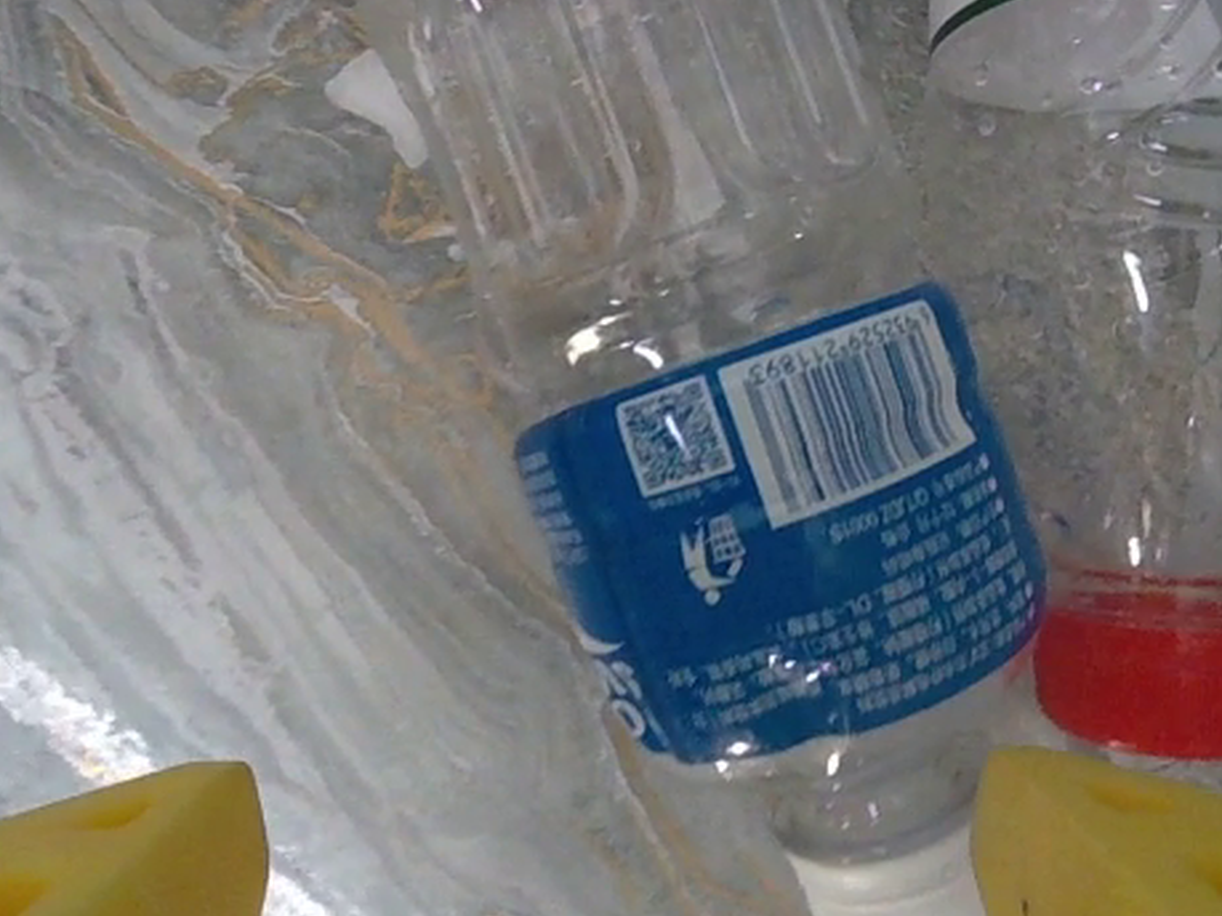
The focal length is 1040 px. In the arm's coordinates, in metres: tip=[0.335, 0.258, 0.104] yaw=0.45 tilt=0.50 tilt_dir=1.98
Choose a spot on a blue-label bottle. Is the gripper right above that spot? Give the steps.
Blue-label bottle: pixel (776, 541)
Going straight down, the gripper lands at: (611, 707)
Gap right in the picture ≈ 0.018 m
Gap up in the picture ≈ 0.022 m
Picture right, in the arm's axes = (cos(yaw), sin(yaw)) = (cos(0.45), sin(0.45)) = (0.900, 0.435)
Picture up, in the arm's axes = (-sin(yaw), cos(yaw)) = (-0.435, 0.900)
Move = gap right × picture right + gap up × picture up = 0.018 × (0.900, 0.435) + 0.022 × (-0.435, 0.900) = (0.007, 0.028) m
Goal = tip + move = (0.335, 0.258) + (0.007, 0.028) = (0.342, 0.286) m
Distance to move = √(0.007² + 0.028²) = 0.029 m
Lined up (within 0.02 m)? 0.029 ≥ 0.02, so no
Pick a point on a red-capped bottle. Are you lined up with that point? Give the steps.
Red-capped bottle: pixel (1164, 664)
Going straight down, the gripper lands at: (611, 707)
Gap right in the picture ≈ 0.074 m
Gap up in the picture ≈ 0.003 m
Picture right, in the arm's axes = (cos(yaw), sin(yaw)) = (cos(0.45), sin(0.45)) = (0.900, 0.435)
Picture up, in the arm's axes = (-sin(yaw), cos(yaw)) = (-0.435, 0.900)
Move = gap right × picture right + gap up × picture up = 0.074 × (0.900, 0.435) + 0.003 × (-0.435, 0.900) = (0.065, 0.035) m
Goal = tip + move = (0.335, 0.258) + (0.065, 0.035) = (0.400, 0.293) m
Distance to move = √(0.065² + 0.035²) = 0.074 m
Lined up (within 0.02 m)? 0.074 ≥ 0.02, so no
